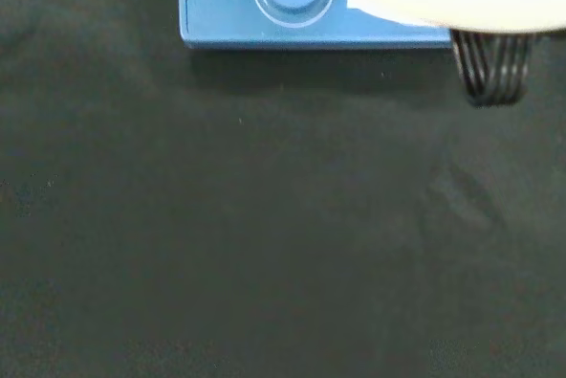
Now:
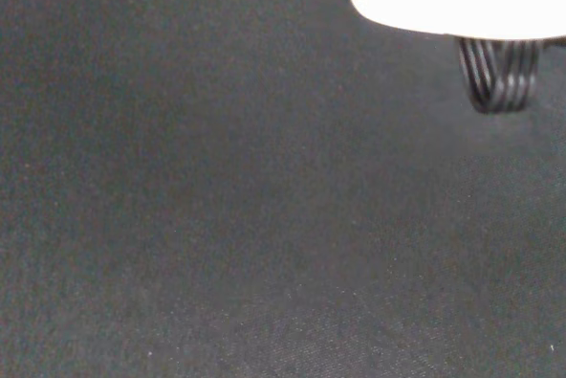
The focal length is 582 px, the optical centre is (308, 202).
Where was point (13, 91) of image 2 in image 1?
[78, 229]
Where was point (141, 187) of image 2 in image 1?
[161, 290]
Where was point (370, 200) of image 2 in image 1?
[318, 293]
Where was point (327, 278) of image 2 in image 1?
[289, 350]
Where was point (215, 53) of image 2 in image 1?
[212, 199]
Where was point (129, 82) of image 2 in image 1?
[155, 221]
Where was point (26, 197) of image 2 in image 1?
[82, 300]
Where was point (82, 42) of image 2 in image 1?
[125, 196]
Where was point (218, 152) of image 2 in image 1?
[213, 264]
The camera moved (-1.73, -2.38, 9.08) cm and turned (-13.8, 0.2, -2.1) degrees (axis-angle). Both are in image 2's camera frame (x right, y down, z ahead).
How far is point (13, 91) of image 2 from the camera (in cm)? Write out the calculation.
Match in image 1: (78, 229)
Lens distortion: small
Corrected for the turn = (78, 229) rotated by (13.8, -0.2, 2.1) degrees = (73, 79)
Shift in x = 73 - 13 = 60 px
Pixels from centre = 73 - 308 = -235 px
Depth = (focal length * move right - pixels from centre * move ahead) / shift = (582 * (-1.73) - (-235) * 9.08) / 60 = (-1006.86 - (-2133.8)) / 60 = 1126.94 / 60 = 18.8 cm
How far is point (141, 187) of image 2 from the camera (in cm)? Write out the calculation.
Match in image 1: (161, 290)
Lens distortion: small
Corrected for the turn = (161, 290) rotated by (13.8, -0.2, 2.1) degrees = (159, 144)
Shift in y = 144 - 187 = -43 px
Pixels from centre = 144 - 202 = -58 px
Depth = (focal length * move down - pixels from centre * move ahead) / shift = (582 * (-2.38) - (-58) * 9.08) / (-43) = (-1385.16 - (-526.64)) / (-43) = -858.52 / (-43) = 20.0 cm
